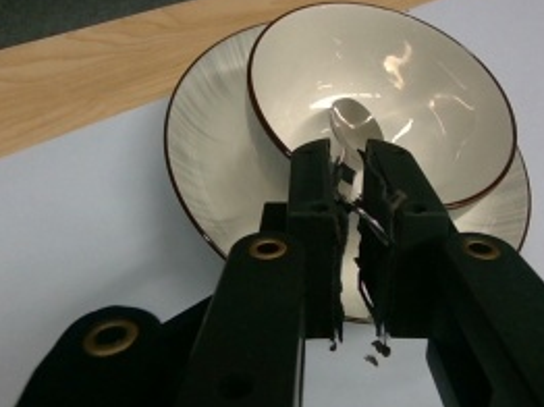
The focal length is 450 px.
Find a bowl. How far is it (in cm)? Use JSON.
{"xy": [337, 50], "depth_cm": 22.0}
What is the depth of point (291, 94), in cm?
21.3
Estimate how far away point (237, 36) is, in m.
0.25
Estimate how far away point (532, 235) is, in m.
0.25
